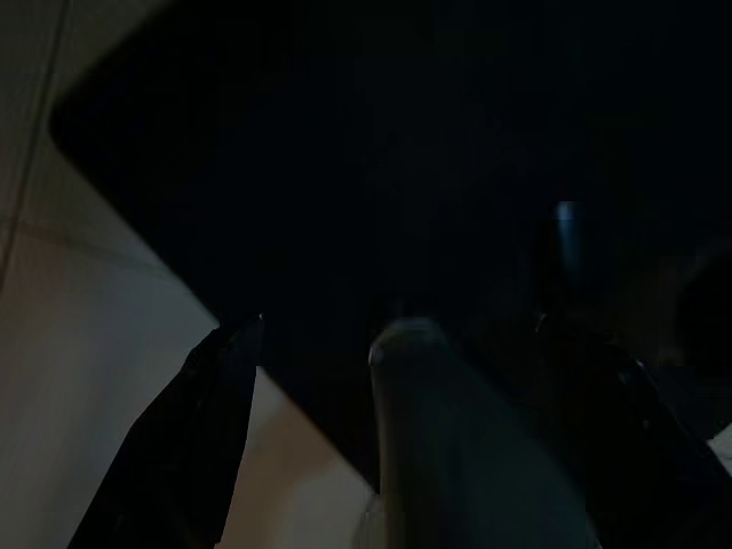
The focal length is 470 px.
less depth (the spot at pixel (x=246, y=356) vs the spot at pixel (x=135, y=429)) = spot at pixel (x=135, y=429)
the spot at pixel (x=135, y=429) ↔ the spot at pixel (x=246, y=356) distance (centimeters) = 2.9
